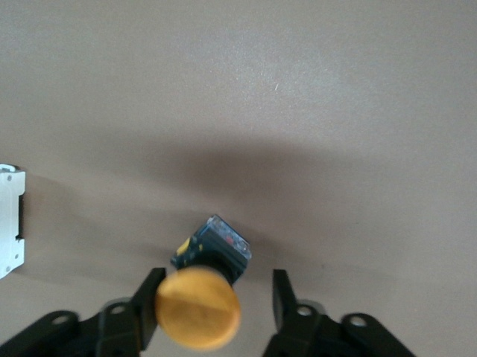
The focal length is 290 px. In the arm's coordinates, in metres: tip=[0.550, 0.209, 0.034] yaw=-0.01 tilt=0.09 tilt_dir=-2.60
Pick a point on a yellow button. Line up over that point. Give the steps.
Yellow button: pixel (197, 306)
Going straight down, the gripper lands at: (221, 284)
Offset right in the image ~ -0.005 m
Offset up in the image ~ 0.011 m, after correcting for the viewing angle (in raw pixels, the point is below the landing spot)
Image right, in the arm's axes = (cos(yaw), sin(yaw)) = (cos(-0.01), sin(-0.01)) = (1.000, -0.010)
Image up, in the arm's axes = (-sin(yaw), cos(yaw)) = (0.010, 1.000)
Move = offset right * image right + offset up * image up = -0.005 * (1.000, -0.010) + 0.011 * (0.010, 1.000) = (-0.005, 0.011) m
New position = tip + move = (0.550, 0.209) + (-0.005, 0.011) = (0.545, 0.220) m
Length of the move = sqrt((-0.005)**2 + 0.011**2) = 0.012 m
Already lined up (within 0.02 m)? 0.012 < 0.02, so yes
